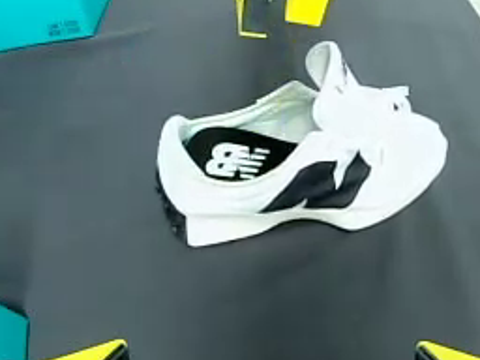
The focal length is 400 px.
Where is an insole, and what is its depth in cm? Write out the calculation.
Pixel: (229, 152)
Edge pixels: (240, 130), (240, 180)
Span in pixels = 180 - 130 = 50 px
True span: about 4.5 cm
Depth = focal length * true span / span in pixels = 400 * 4.5 / 50 = 36.0 cm
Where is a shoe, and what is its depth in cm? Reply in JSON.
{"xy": [342, 156], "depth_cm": 33.1}
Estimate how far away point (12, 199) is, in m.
0.368
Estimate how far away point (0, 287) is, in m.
0.322
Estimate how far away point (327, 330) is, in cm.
33.5
